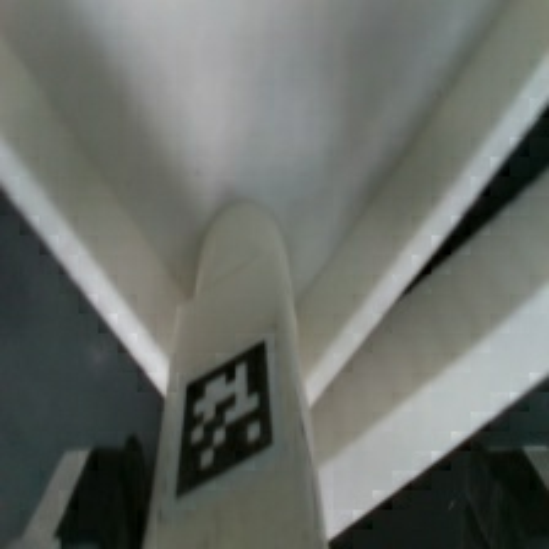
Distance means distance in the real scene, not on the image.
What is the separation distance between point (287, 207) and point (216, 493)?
0.076 metres

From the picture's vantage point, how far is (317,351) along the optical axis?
126mm

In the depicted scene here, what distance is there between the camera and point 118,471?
7.5 cm

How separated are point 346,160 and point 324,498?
2.70 inches

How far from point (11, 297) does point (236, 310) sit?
0.302ft

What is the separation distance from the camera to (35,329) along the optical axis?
14.3 centimetres

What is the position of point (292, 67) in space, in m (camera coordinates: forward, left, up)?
(0.126, -0.005, 0.037)

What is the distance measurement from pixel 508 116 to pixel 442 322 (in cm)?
4.3

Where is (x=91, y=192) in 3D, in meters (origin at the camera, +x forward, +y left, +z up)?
(0.120, 0.058, 0.014)

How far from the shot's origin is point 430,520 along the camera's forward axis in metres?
0.189

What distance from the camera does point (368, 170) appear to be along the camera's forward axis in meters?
0.137

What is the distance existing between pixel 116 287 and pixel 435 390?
0.104 metres

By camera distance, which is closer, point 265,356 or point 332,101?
point 265,356

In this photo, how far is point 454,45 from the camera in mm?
129

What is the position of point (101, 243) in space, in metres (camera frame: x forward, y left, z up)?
(0.113, 0.051, 0.004)

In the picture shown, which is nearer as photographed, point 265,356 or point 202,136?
point 265,356

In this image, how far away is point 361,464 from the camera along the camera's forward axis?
5.41 inches

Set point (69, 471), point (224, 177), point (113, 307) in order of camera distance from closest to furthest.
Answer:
point (69, 471) < point (113, 307) < point (224, 177)

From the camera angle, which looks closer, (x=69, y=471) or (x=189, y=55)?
(x=69, y=471)

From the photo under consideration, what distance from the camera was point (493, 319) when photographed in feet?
0.420

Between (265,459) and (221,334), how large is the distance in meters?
0.029

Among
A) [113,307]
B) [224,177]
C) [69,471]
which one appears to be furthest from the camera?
[224,177]

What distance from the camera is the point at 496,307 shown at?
12.8 cm
